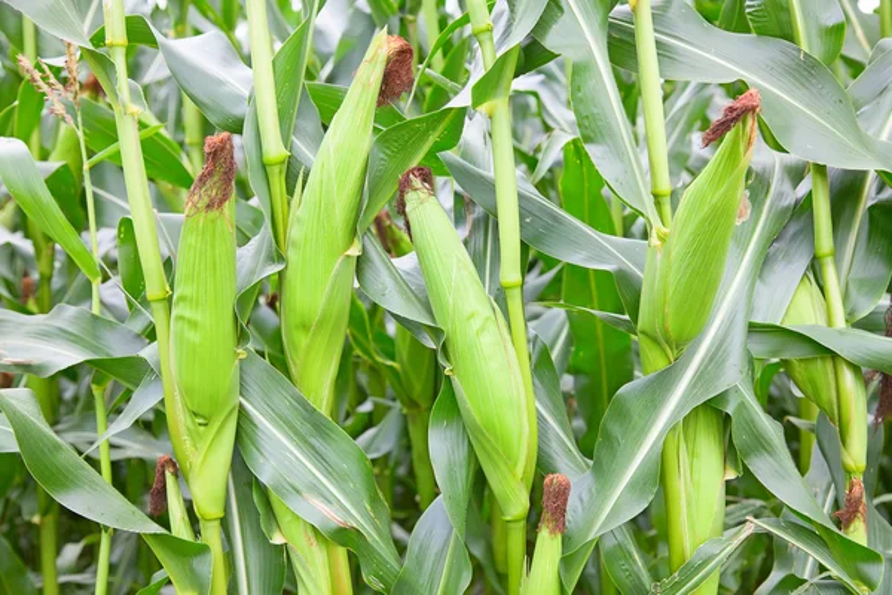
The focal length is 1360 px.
The distance between the lens and the brown silk tuft at 214,176 is 95.3 centimetres.
The depth at the green stem at 842,366 is 109.8 centimetres.
A straight line from the green stem at 842,366 to the broad green leaf at 678,380 would be 15.8 centimetres long.
Of the point at 794,189 and the point at 220,338, the one sitting further away is the point at 794,189.
The camera sees the corn husk at 207,329 at a depth of 96.9 centimetres.
